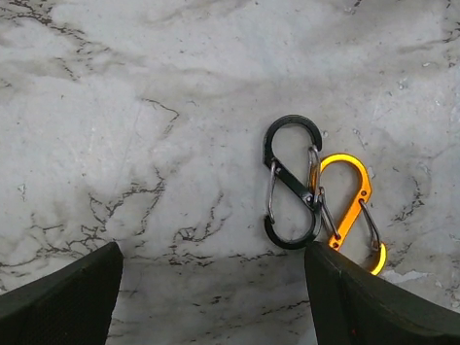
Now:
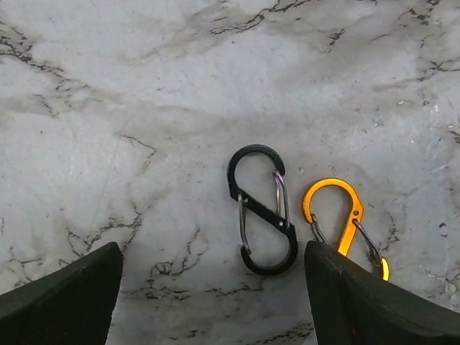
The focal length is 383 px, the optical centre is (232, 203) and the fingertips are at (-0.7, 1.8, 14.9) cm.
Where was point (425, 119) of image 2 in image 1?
[451, 81]
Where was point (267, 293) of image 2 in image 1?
[291, 258]
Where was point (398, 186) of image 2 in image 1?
[423, 149]
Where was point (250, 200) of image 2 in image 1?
[281, 169]
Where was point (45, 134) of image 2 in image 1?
[66, 98]
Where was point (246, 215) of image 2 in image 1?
[274, 186]
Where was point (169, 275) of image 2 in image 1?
[192, 241]
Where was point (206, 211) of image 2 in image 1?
[230, 175]
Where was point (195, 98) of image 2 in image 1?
[219, 61]
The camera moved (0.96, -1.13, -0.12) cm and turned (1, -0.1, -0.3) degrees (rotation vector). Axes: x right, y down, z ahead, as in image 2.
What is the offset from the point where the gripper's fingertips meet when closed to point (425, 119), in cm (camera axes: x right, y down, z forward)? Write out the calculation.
In image 1: (451, 81)
Lens distortion: small
Without the rotation = (451, 81) rotated by (-1, 0.1, 0.3) degrees = (451, 89)
Shift in y = 89 - 119 = -30 px
Pixels from centre = 89 - 203 = -114 px
Depth = (focal length * move down - pixels from centre * move ahead) / shift = (383 * (-1.13) - (-114) * (-0.12)) / (-30) = (-432.79 - 13.68) / (-30) = -446.47 / (-30) = 14.9 cm
Right of the camera = (x - centre x) * depth / focal length = (425 - 232) * 14.9 / 383 = 7.5 cm
Down from the camera = (y - centre y) * depth / focal length = (119 - 203) * 14.9 / 383 = -3.3 cm
Offset = (right, down, depth) - fingertips = (7.5, -3.3, 14.9) - (-0.7, 1.8, 14.9) = (8.2, -5.1, 0.0) cm
Would the fingertips close on that exact spot? no
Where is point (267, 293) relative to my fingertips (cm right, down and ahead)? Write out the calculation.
In image 1: (291, 258)
Lens distortion: small
Without the rotation = (291, 258) rotated by (-1, 0.1, 0.3) degrees = (292, 265)
Shift in y = 265 - 293 = -28 px
Pixels from centre = 265 - 203 = 62 px
Depth = (focal length * move down - pixels from centre * move ahead) / shift = (383 * (-1.13) - 62 * (-0.12)) / (-28) = (-432.79 - (-7.44)) / (-28) = -425.35 / (-28) = 15.2 cm
Right of the camera = (x - centre x) * depth / focal length = (267 - 232) * 15.2 / 383 = 1.4 cm
Down from the camera = (y - centre y) * depth / focal length = (293 - 203) * 15.2 / 383 = 3.6 cm
Offset = (right, down, depth) - fingertips = (1.4, 3.6, 15.2) - (-0.7, 1.8, 14.9) = (2.1, 1.8, 0.3) cm
Would the fingertips close on that exact spot? maybe
